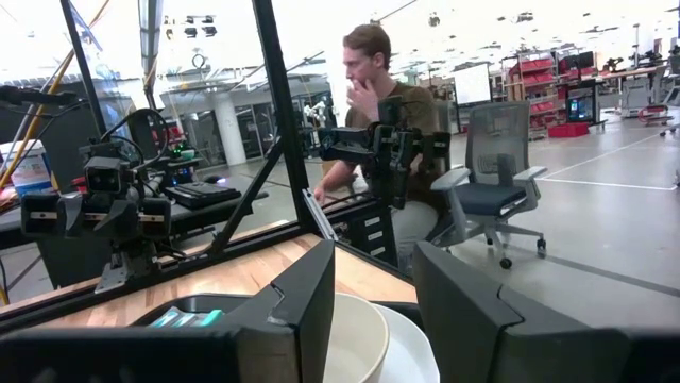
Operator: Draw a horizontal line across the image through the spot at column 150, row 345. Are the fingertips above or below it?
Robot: Above
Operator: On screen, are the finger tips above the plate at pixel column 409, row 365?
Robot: Yes
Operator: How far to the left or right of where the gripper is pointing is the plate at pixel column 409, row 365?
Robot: Right by 57 mm
